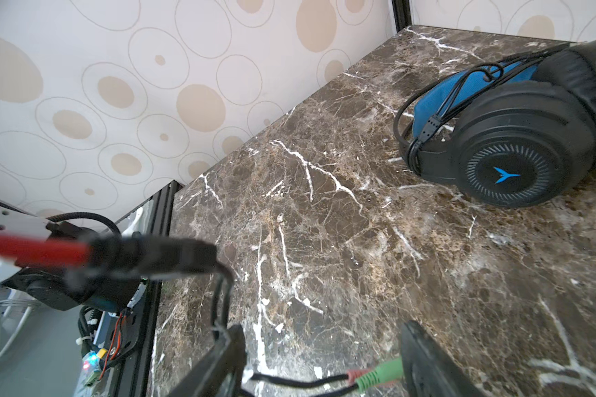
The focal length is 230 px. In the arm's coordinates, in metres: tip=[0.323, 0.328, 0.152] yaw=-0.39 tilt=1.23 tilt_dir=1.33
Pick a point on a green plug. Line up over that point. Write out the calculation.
Green plug: at (389, 370)
Where the gripper would land: (388, 377)
Gap right in the image ≈ 0.002 m
Gap up in the image ≈ 0.004 m
Image right, in the arm's axes = (cos(yaw), sin(yaw)) = (cos(-0.39), sin(-0.39)) = (0.925, -0.380)
Image up, in the arm's axes = (-sin(yaw), cos(yaw)) = (0.380, 0.925)
Move = gap right × image right + gap up × image up = 0.002 × (0.925, -0.380) + 0.004 × (0.380, 0.925) = (0.003, 0.003) m
New position = tip + move = (0.323, 0.328) + (0.003, 0.003) = (0.326, 0.331) m
Distance to move = √(0.003² + 0.003²) = 0.004 m
Lined up to begin with (within 0.02 m)? 0.004 < 0.02, so yes
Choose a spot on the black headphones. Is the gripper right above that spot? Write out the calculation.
Black headphones: at (555, 108)
Where the gripper would land: (388, 377)
Gap right in the image ≈ 0.162 m
Gap up in the image ≈ 0.126 m
Image right, in the arm's axes = (cos(yaw), sin(yaw)) = (cos(-0.39), sin(-0.39)) = (0.925, -0.380)
Image up, in the arm's axes = (-sin(yaw), cos(yaw)) = (0.380, 0.925)
Move = gap right × image right + gap up × image up = 0.162 × (0.925, -0.380) + 0.126 × (0.380, 0.925) = (0.198, 0.055) m
New position = tip + move = (0.323, 0.328) + (0.198, 0.055) = (0.521, 0.383) m
Distance to move = √(0.198² + 0.055²) = 0.205 m
Lined up (within 0.02 m)? 0.205 ≥ 0.02, so no
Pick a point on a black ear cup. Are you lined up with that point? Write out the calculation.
Black ear cup: at (524, 135)
Where the gripper would land: (388, 377)
Gap right in the image ≈ 0.140 m
Gap up in the image ≈ 0.119 m
Image right, in the arm's axes = (cos(yaw), sin(yaw)) = (cos(-0.39), sin(-0.39)) = (0.925, -0.380)
Image up, in the arm's axes = (-sin(yaw), cos(yaw)) = (0.380, 0.925)
Move = gap right × image right + gap up × image up = 0.140 × (0.925, -0.380) + 0.119 × (0.380, 0.925) = (0.175, 0.057) m
New position = tip + move = (0.323, 0.328) + (0.175, 0.057) = (0.498, 0.385) m
Distance to move = √(0.175² + 0.057²) = 0.184 m
Lined up (within 0.02 m)? 0.184 ≥ 0.02, so no
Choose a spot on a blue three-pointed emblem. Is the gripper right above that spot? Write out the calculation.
Blue three-pointed emblem: at (505, 175)
Where the gripper would land: (388, 377)
Gap right in the image ≈ 0.132 m
Gap up in the image ≈ 0.116 m
Image right, in the arm's axes = (cos(yaw), sin(yaw)) = (cos(-0.39), sin(-0.39)) = (0.925, -0.380)
Image up, in the arm's axes = (-sin(yaw), cos(yaw)) = (0.380, 0.925)
Move = gap right × image right + gap up × image up = 0.132 × (0.925, -0.380) + 0.116 × (0.380, 0.925) = (0.166, 0.057) m
New position = tip + move = (0.323, 0.328) + (0.166, 0.057) = (0.489, 0.385) m
Distance to move = √(0.166² + 0.057²) = 0.176 m
Lined up (within 0.02 m)? 0.176 ≥ 0.02, so no
